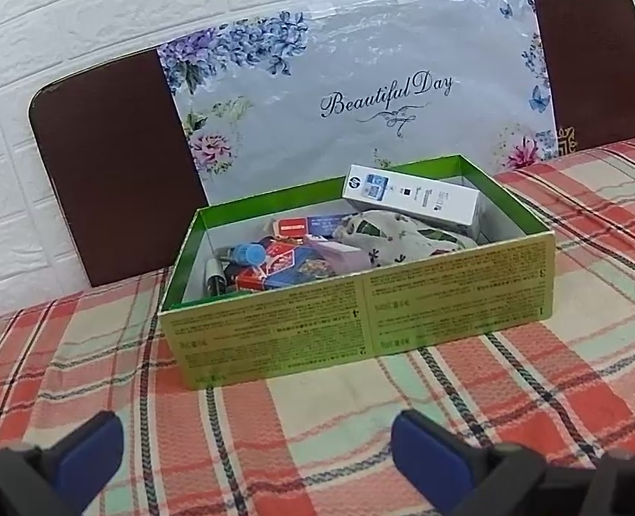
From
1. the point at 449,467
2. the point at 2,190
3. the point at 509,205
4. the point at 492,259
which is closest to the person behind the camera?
the point at 449,467

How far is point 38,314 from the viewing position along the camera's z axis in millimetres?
540

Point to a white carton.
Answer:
(415, 198)

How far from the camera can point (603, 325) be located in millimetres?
333

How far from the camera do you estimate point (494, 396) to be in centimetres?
29.9

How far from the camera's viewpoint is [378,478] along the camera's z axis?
261mm

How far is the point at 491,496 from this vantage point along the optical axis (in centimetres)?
7.3

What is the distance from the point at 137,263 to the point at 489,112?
18.58 inches

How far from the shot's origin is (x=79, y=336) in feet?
1.528

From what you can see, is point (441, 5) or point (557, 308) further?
point (441, 5)

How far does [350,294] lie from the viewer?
329 mm

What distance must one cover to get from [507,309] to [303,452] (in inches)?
6.68

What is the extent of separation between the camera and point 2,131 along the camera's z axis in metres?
0.517

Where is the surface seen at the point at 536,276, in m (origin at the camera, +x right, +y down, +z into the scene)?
(0.151, 0.010, 0.336)

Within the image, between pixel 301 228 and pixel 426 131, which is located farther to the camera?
pixel 426 131

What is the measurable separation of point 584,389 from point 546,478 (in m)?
0.237

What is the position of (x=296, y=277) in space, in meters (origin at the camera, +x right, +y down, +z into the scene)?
(-0.016, 0.015, 0.382)

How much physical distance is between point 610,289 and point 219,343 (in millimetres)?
301

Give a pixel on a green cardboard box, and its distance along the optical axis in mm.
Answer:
(363, 328), 342 mm
